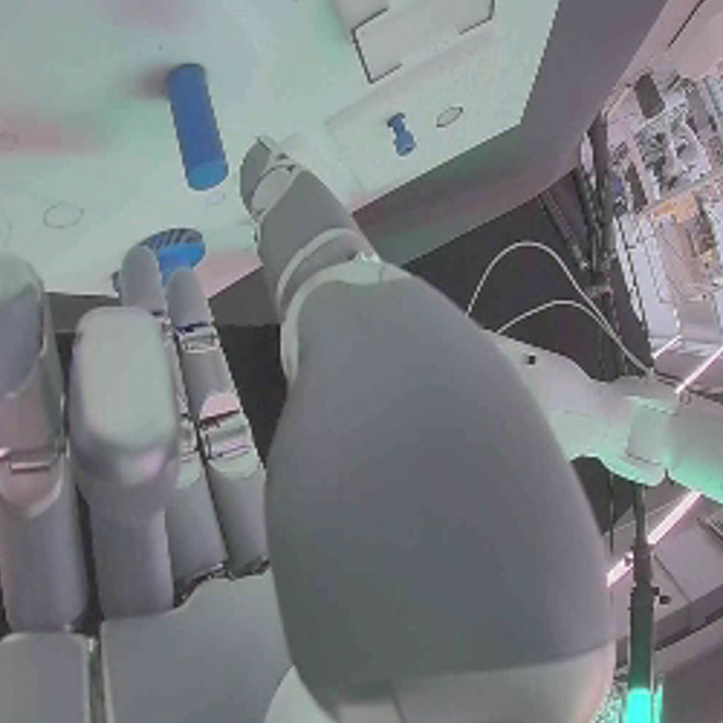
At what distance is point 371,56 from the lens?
0.502 ft

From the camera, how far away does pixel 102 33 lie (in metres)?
0.098

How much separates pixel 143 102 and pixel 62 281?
0.168 m

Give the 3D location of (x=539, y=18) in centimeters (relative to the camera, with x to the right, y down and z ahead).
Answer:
(11.9, -16.9, 19.8)

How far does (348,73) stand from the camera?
0.187 metres

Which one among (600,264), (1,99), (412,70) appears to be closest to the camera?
(1,99)

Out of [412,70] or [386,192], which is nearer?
[412,70]

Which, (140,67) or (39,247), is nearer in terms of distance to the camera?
(140,67)

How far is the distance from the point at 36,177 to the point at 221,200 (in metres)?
0.129

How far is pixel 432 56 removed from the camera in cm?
19.6

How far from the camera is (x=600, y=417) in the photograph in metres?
0.427

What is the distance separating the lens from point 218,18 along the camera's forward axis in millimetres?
121

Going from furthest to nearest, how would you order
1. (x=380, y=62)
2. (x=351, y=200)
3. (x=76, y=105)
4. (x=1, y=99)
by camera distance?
(x=351, y=200)
(x=380, y=62)
(x=76, y=105)
(x=1, y=99)

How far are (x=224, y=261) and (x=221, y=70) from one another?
0.226m

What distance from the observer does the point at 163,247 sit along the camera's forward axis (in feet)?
0.810

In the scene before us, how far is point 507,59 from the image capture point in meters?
0.230

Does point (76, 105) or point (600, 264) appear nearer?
point (76, 105)

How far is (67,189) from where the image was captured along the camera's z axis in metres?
0.157

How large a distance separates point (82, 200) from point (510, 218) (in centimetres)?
77.2

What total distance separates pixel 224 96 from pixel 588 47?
29.0cm

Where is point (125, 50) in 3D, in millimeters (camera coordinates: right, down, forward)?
(-86, -95, 110)

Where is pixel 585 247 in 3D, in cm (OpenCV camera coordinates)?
(48.3, -18.7, 75.5)

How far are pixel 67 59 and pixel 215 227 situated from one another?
185mm
